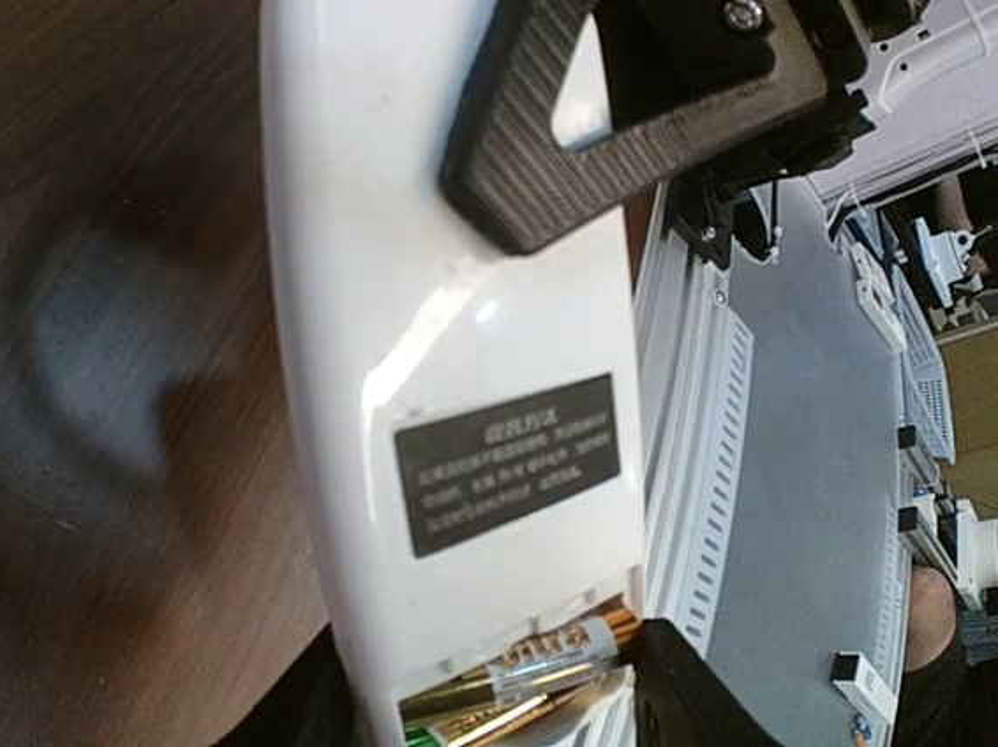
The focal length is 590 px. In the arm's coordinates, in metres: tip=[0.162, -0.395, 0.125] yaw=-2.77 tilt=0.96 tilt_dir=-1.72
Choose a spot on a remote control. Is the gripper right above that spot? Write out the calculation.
Remote control: at (441, 344)
Spot straight below the gripper: (497, 648)
Offset right in the image ~ -0.029 m
Offset up in the image ~ 0.041 m
Image right, in the arm's axes = (cos(yaw), sin(yaw)) = (cos(-2.77), sin(-2.77)) = (-0.932, -0.363)
Image up, in the arm's axes = (-sin(yaw), cos(yaw)) = (0.363, -0.932)
Move = offset right * image right + offset up * image up = -0.029 * (-0.932, -0.363) + 0.041 * (0.363, -0.932) = (0.042, -0.028) m
Target = tip + move = (0.162, -0.395) + (0.042, -0.028) = (0.204, -0.423) m
Distance to move = sqrt(0.042**2 + (-0.028)**2) = 0.050 m
Lined up (within 0.02 m)? 0.050 >= 0.02, so no
